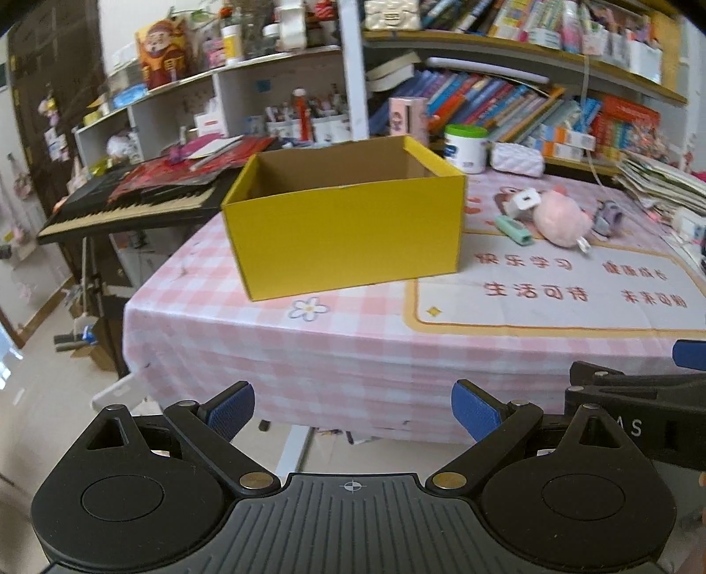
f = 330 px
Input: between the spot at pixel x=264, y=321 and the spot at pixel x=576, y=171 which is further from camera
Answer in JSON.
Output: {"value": "spot at pixel x=576, y=171"}
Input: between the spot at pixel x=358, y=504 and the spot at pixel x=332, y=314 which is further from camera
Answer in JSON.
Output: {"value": "spot at pixel x=332, y=314"}
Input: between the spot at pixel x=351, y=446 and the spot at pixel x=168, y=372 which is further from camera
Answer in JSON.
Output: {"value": "spot at pixel x=351, y=446"}
